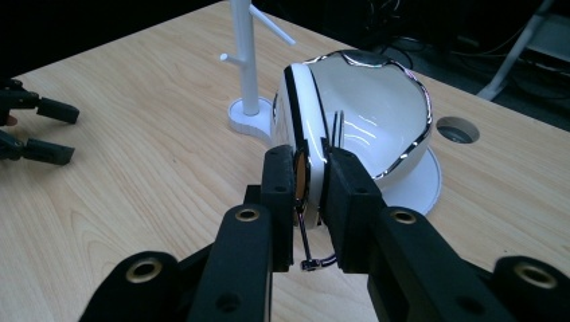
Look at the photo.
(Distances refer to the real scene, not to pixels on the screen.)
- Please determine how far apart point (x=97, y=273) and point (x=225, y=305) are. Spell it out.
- Two hundred fifty-six millimetres.
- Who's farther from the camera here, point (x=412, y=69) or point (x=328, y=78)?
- Point (x=412, y=69).
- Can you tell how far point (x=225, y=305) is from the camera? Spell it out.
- Forty-nine millimetres.
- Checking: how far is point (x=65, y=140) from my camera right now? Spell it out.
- Three hundred fifty-four millimetres.
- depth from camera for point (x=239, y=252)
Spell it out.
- Fifty-nine millimetres.
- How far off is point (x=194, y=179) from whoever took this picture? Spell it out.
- Three hundred ten millimetres.
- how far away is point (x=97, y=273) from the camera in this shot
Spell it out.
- Two hundred forty-six millimetres.
